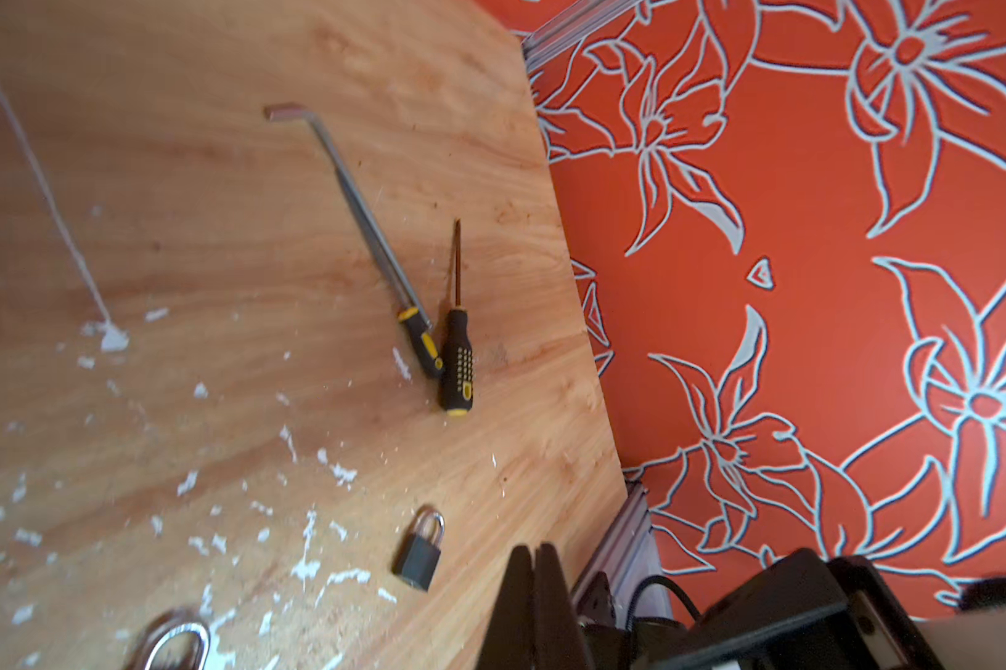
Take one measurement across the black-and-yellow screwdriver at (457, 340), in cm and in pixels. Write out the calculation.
True span ~ 19.3 cm
Endpoints: (456, 414), (459, 220)
Apparent span = sqrt((459 - 456)**2 + (414 - 220)**2) = 194 px
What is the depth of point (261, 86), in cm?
29.0
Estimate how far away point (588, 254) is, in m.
0.73
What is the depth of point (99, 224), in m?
0.21
